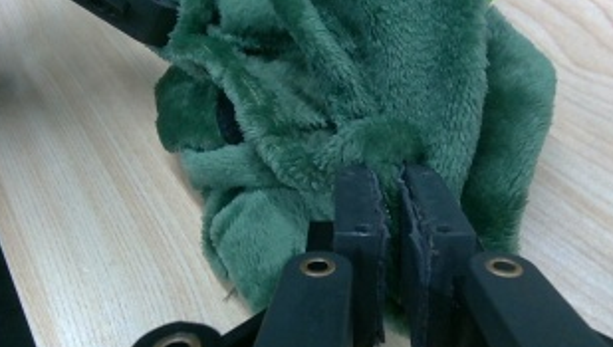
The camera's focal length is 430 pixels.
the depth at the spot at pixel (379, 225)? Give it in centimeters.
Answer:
7.8
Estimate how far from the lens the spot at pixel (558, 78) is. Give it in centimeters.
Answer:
16.2
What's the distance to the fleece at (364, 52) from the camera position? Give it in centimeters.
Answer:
11.8
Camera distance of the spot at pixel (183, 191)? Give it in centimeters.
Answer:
18.5
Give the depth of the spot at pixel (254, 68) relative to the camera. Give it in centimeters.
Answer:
14.3
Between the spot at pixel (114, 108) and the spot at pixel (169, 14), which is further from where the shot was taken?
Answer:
spot at pixel (114, 108)
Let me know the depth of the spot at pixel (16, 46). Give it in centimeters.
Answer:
27.4
